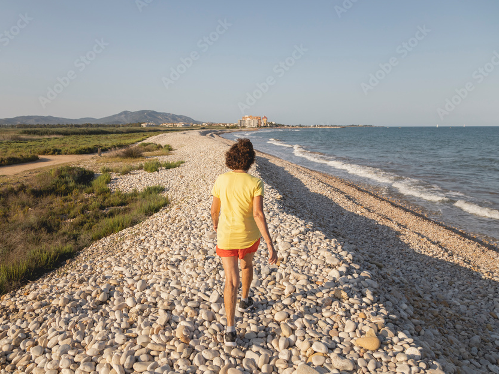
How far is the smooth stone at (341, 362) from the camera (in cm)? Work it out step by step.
Endpoints: (331, 359), (354, 368)
Physical size ≈ 25.8 cm
Size in the image = √((354 - 331)² + (368 - 359)²) = 25 px
Focal length ≈ 280 px
Depth = focal length · physical size / size in the image = 280 · 25.8 / 25 = 289.0 cm
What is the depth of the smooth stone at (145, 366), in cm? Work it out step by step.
Endpoints: (133, 366), (157, 366)
Physical size ≈ 25.6 cm
Size in the image = 157 - 133 = 24 px
Depth = focal length · physical size / size in the image = 280 · 25.6 / 24 = 298.7 cm
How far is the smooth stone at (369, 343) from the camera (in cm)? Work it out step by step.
Endpoints: (355, 343), (380, 342)
Physical size ≈ 27.9 cm
Size in the image = √((380 - 355)² + (343 - 342)²) = 25 px
Depth = focal length · physical size / size in the image = 280 · 27.9 / 25 = 312.5 cm
